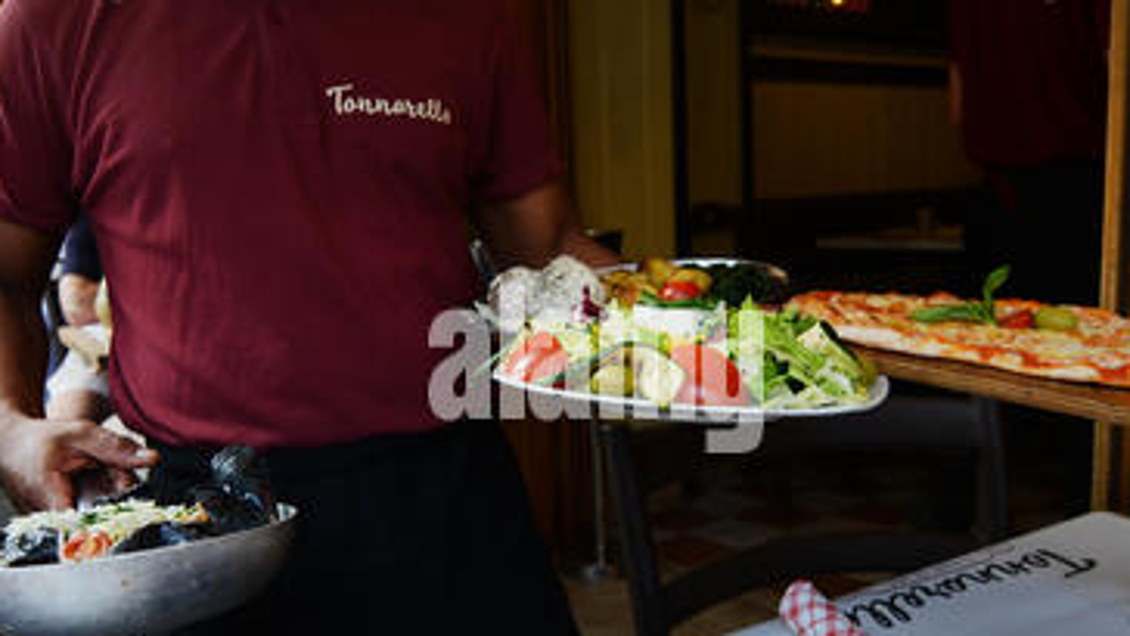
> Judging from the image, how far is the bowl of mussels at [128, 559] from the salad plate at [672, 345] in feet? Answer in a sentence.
It comes to 1.4 feet.
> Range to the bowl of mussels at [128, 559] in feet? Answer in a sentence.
The bowl of mussels at [128, 559] sits about 3.3 feet away.
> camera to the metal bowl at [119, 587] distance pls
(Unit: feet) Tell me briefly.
Maybe 3.4 feet.
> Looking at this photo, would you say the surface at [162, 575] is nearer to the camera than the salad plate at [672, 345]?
Yes
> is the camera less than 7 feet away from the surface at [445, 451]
Yes
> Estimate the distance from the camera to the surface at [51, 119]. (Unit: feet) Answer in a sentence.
It's about 4.2 feet away.
